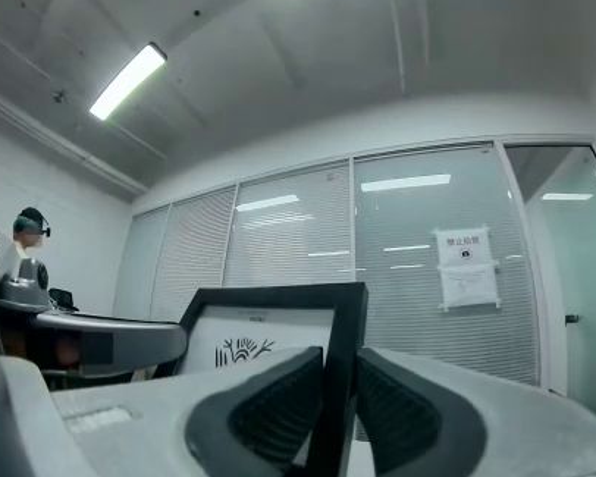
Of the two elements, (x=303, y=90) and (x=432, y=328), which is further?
(x=303, y=90)

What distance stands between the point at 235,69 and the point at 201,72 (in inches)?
17.20

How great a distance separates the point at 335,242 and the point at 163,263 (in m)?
2.005

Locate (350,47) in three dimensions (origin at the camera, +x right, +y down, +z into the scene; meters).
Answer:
(0.462, -1.972, 1.840)

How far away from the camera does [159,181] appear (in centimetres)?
309.7

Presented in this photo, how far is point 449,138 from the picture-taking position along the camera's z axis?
4.393 ft

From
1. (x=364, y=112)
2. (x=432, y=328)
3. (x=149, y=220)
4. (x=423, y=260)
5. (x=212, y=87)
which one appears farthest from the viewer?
(x=149, y=220)

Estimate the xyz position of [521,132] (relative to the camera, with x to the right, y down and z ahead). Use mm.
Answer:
(1673, -838, 1095)

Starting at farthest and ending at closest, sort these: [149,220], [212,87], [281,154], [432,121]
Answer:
1. [149,220]
2. [212,87]
3. [281,154]
4. [432,121]

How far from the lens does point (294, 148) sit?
2.009 m

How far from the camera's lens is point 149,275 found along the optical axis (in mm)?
2491

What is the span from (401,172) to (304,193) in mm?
765

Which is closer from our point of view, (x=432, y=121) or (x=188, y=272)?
(x=432, y=121)

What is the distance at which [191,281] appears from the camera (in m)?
2.079

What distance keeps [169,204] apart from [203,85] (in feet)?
5.066

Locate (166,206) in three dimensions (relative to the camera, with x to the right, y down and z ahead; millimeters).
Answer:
(-1705, -411, 2745)

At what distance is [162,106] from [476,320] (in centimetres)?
412.2

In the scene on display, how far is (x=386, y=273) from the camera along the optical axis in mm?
1291

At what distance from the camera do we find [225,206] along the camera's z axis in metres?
2.171

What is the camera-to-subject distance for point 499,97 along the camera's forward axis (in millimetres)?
1244

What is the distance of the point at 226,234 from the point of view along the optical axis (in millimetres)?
2032

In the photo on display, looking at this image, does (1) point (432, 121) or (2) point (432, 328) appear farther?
(1) point (432, 121)

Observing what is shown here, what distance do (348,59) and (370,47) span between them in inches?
10.33
